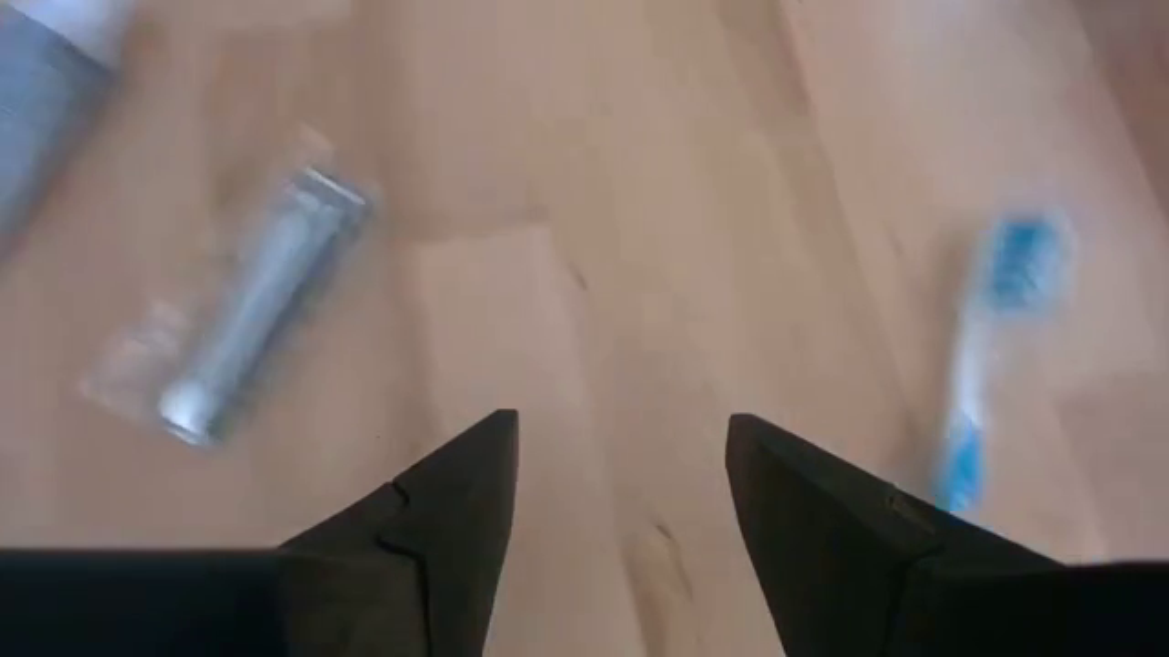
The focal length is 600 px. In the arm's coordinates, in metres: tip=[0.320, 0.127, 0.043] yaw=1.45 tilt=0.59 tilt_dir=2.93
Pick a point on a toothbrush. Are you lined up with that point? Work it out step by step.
Toothbrush: pixel (1020, 261)
Spot straight below the gripper: (606, 445)
Error right in the picture ≈ 0.119 m
Error up in the picture ≈ 0.052 m
Picture right, in the arm's axes = (cos(yaw), sin(yaw)) = (cos(1.45), sin(1.45)) = (0.121, 0.993)
Picture up, in the arm's axes = (-sin(yaw), cos(yaw)) = (-0.993, 0.121)
Move = error right × picture right + error up × picture up = 0.119 × (0.121, 0.993) + 0.052 × (-0.993, 0.121) = (-0.037, 0.124) m
New position = tip + move = (0.320, 0.127) + (-0.037, 0.124) = (0.283, 0.251) m
Distance to move = √((-0.037)² + 0.124²) = 0.129 m
Lined up (within 0.02 m)? 0.129 ≥ 0.02, so no
